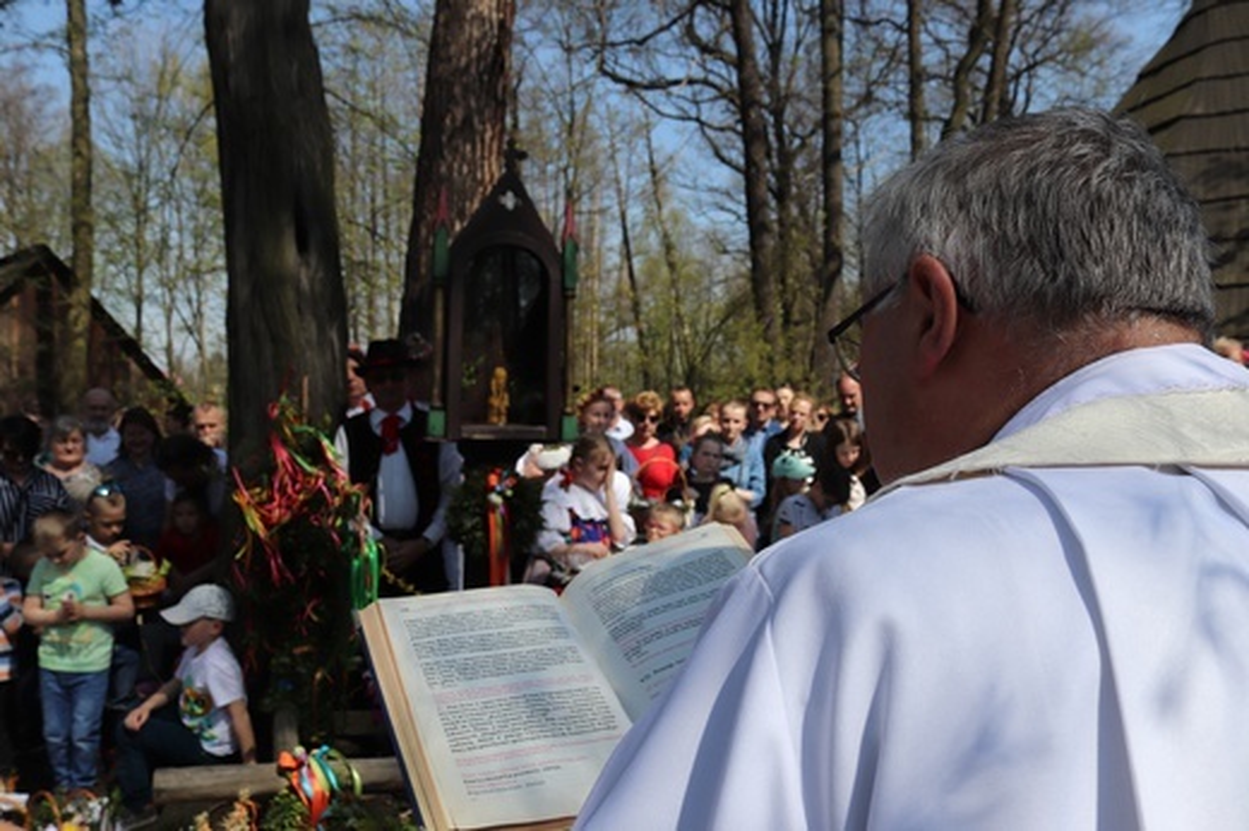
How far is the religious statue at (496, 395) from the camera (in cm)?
622.3
